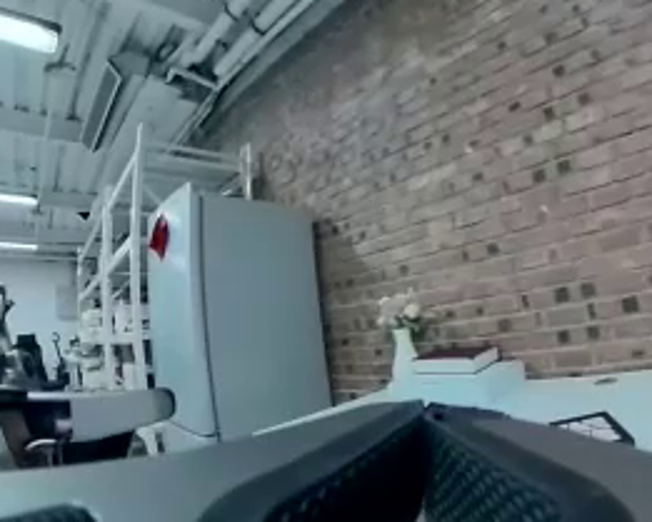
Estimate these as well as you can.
distance camera to point 405,370: 1.157 m
viewer distance to point 428,450: 0.100 m
depth reading for point 338,365: 1.631 m
which farther point 101,141 vs point 575,183: Point 101,141
point 338,365–point 428,450 distance: 1.582 m
